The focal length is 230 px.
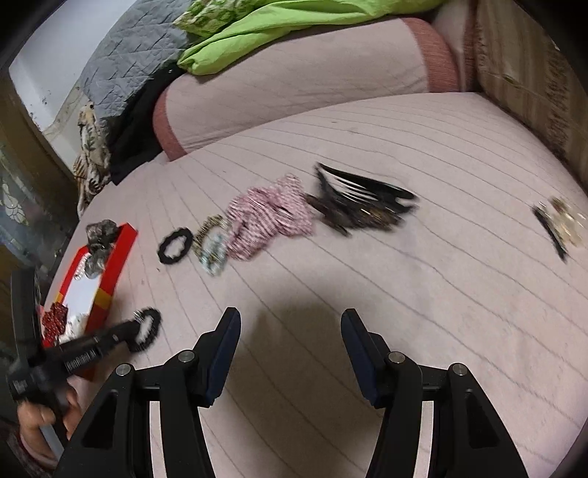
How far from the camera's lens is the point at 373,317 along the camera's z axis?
5.63 inches

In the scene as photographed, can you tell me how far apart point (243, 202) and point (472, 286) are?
217mm

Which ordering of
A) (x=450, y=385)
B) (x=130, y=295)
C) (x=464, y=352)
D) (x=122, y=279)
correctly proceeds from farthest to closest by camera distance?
(x=122, y=279), (x=130, y=295), (x=464, y=352), (x=450, y=385)

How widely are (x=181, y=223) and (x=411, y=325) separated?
0.987 ft

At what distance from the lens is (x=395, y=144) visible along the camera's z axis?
0.235m

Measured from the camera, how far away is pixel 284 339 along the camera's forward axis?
15.6cm

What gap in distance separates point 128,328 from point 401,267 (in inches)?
10.49

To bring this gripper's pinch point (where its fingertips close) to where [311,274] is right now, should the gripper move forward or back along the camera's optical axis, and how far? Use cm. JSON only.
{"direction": "forward", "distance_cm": 5.2}

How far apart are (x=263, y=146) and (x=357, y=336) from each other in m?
0.334

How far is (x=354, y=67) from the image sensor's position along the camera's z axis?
0.329m

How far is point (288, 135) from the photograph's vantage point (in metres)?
0.334

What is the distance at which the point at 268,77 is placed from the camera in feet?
1.207

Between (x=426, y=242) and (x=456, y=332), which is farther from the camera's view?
(x=426, y=242)

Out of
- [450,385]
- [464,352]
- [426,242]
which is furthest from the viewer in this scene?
[426,242]

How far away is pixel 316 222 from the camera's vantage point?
0.211m

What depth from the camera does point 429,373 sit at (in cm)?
6.5

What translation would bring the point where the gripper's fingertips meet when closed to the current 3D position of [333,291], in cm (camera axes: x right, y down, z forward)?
(3.2, -0.8, 3.7)

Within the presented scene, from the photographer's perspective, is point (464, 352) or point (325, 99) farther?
point (325, 99)

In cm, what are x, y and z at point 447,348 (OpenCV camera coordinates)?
(10.0, 6.0, 10.9)

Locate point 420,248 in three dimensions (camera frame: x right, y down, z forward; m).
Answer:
(0.103, -0.004, 0.156)

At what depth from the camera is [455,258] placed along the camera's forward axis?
139mm

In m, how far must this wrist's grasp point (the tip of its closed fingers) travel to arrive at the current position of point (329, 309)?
0.040

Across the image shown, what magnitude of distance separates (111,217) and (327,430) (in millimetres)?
634

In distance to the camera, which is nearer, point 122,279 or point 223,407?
point 223,407

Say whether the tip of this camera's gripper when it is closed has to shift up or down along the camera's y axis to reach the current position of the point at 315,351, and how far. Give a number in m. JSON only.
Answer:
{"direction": "down", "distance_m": 0.030}

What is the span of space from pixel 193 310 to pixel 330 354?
0.441ft

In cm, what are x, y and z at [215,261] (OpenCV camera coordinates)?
(-7.8, 0.8, 22.7)
